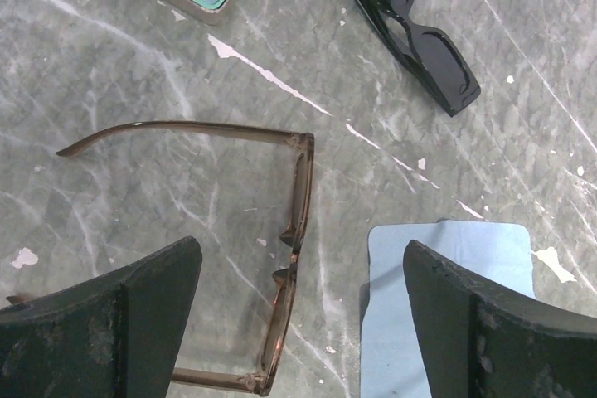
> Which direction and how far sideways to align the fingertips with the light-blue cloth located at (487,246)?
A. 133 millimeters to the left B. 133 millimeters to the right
B
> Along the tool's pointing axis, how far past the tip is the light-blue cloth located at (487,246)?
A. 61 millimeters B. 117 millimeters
A
